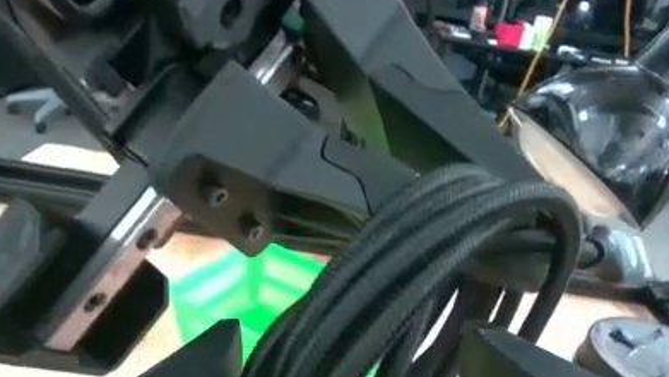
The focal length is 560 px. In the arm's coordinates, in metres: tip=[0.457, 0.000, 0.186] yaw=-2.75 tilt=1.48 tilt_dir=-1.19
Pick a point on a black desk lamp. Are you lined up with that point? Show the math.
Black desk lamp: at (597, 125)
Where the gripper would land if it went straight down: (362, 348)
Offset right in the image ~ 0.179 m
Offset up in the image ~ 0.274 m
Image right, in the arm's axes = (cos(yaw), sin(yaw)) = (cos(-2.75), sin(-2.75)) = (-0.924, -0.382)
Image up, in the arm's axes = (-sin(yaw), cos(yaw)) = (0.382, -0.924)
Move = offset right * image right + offset up * image up = 0.179 * (-0.924, -0.382) + 0.274 * (0.382, -0.924) = (-0.061, -0.322) m
Goal = tip + move = (0.457, 0.000) + (-0.061, -0.322) = (0.396, -0.322) m
Length of the move = sqrt((-0.061)**2 + (-0.322)**2) = 0.328 m
Lined up (within 0.02 m)? 0.328 >= 0.02, so no
